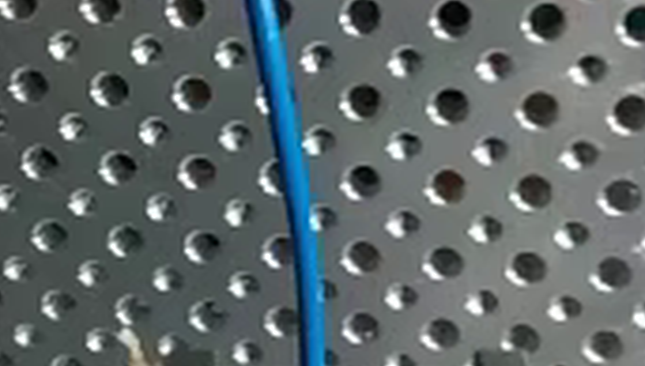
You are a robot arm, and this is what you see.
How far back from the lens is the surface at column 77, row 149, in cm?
27.9 centimeters
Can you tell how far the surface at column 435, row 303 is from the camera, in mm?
281 millimeters
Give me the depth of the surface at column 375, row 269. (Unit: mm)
280 millimeters
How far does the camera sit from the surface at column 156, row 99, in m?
0.271 meters
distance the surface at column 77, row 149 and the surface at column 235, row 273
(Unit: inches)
2.0 inches
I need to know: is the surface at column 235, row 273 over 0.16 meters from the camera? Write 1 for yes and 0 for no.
1
